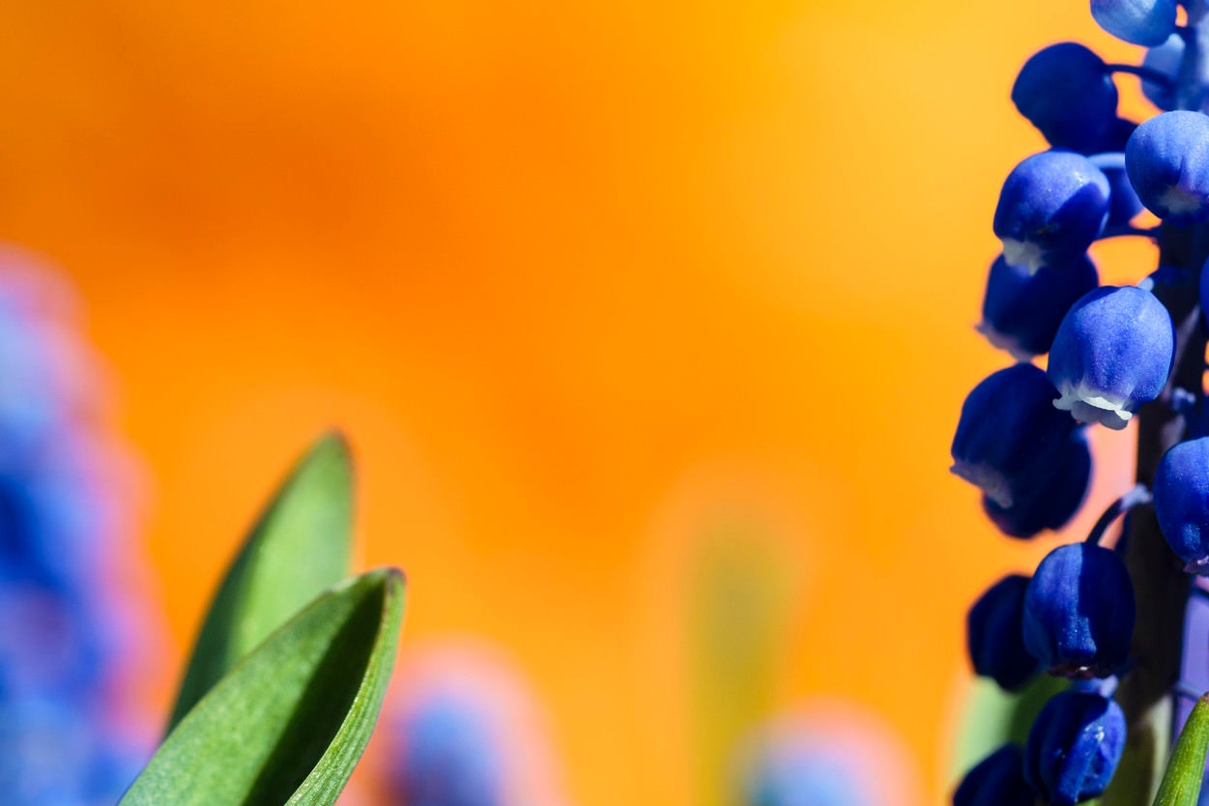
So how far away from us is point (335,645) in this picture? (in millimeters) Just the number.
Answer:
77
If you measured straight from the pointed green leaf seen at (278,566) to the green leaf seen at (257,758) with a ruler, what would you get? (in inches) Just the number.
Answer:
0.5
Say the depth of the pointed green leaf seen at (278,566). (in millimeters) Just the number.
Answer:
88
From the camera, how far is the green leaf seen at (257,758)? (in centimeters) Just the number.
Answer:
7.7
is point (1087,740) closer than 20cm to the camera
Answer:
Yes
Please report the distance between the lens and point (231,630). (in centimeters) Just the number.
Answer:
8.7
